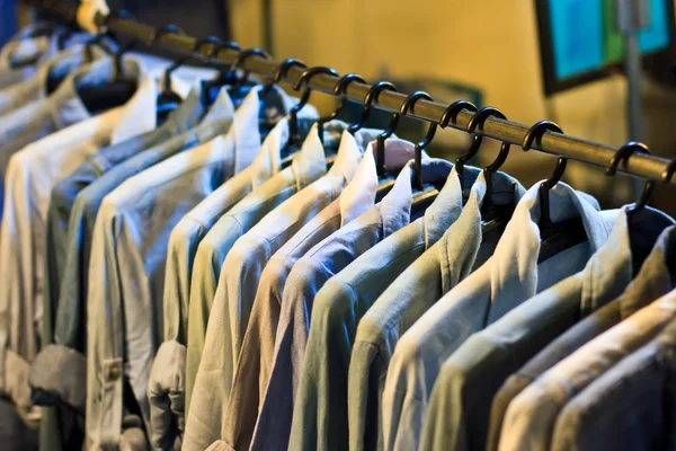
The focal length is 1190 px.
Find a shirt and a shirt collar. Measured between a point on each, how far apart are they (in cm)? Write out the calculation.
Shirt: pixel (236, 229), depth ≈ 135.5 cm
Shirt collar: pixel (527, 237), depth ≈ 114.4 cm
Gap in the image plane ≈ 29.9 cm
Depth gap = 135.5 - 114.4 = 21.1 cm
Total distance = √(gap in the image plane² + depth gap²) = √(29.9² + 21.1²) = 36.6 cm
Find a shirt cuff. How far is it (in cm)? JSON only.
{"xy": [59, 377], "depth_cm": 151.6}
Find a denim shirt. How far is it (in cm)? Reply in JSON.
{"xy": [143, 264], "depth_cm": 148.9}
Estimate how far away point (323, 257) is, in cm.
122.4
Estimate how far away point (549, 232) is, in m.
1.231
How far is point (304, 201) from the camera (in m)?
1.342
